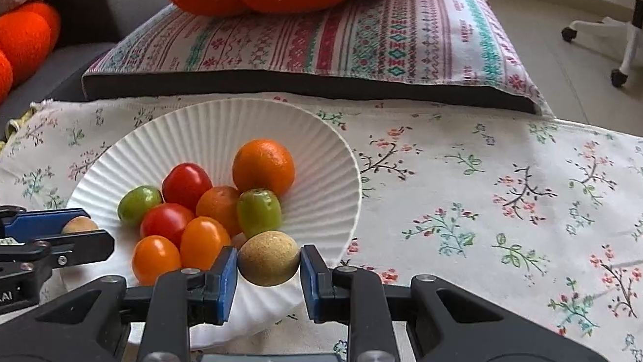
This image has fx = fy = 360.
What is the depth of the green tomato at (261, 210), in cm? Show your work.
True span ≈ 2.7 cm
Endpoints: (238, 218), (280, 205)
Apparent span = √((280 - 238)² + (218 - 205)²) = 44 px
Distance = focal length · true span / apparent span = 360 · 2.7 / 44 = 22.1 cm
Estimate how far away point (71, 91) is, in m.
0.500
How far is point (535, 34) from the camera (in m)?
1.070
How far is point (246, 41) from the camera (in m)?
0.379
